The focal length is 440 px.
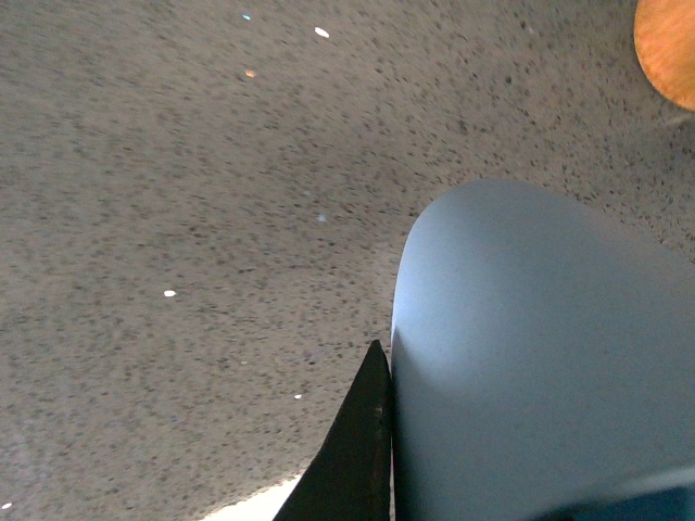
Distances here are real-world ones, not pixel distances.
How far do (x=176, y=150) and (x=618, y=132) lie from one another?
21.1 cm

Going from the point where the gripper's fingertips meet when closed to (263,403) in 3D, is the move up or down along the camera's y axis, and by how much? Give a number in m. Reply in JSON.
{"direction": "down", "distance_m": 0.049}

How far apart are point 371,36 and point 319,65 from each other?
28 mm

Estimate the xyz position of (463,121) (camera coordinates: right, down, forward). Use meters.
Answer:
(0.055, -0.069, 0.204)

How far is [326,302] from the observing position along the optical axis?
0.215m

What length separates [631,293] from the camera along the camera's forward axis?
6.7 centimetres

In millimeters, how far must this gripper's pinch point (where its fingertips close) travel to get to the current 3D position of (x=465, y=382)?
33

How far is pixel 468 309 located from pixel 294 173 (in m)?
0.149

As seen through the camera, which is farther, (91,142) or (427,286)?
(91,142)

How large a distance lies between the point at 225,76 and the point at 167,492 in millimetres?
216

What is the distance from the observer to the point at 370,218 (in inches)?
8.30

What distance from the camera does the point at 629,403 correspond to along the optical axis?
55 mm

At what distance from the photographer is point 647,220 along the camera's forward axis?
20.4 cm

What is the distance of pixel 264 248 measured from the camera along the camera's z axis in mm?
214

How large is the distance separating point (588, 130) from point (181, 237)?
0.662ft

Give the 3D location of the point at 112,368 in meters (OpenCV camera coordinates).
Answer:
(-0.121, 0.053, 0.223)

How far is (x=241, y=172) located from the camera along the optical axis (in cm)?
21.2

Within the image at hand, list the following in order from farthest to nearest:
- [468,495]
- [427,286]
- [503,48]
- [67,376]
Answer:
1. [67,376]
2. [503,48]
3. [427,286]
4. [468,495]

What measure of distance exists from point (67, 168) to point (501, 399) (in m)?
0.233

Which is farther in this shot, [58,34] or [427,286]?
[58,34]

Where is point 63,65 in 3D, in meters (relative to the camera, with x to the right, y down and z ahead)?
(-0.140, -0.099, 0.212)

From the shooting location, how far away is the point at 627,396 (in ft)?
0.182

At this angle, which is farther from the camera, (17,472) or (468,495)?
(17,472)

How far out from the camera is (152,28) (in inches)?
8.21

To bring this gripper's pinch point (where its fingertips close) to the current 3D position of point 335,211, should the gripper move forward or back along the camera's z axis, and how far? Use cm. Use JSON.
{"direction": "forward", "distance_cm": 11.0}

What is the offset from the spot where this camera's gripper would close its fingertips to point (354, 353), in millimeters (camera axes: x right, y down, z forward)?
(-5, 22, 115)

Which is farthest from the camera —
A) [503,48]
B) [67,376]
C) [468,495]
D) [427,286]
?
[67,376]
